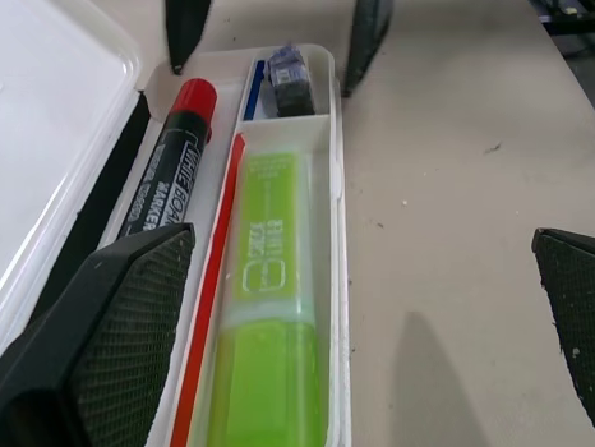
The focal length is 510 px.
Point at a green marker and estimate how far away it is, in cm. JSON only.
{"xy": [264, 433], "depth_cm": 11.7}
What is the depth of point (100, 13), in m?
0.233
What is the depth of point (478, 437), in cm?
13.3
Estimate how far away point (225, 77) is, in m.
0.250
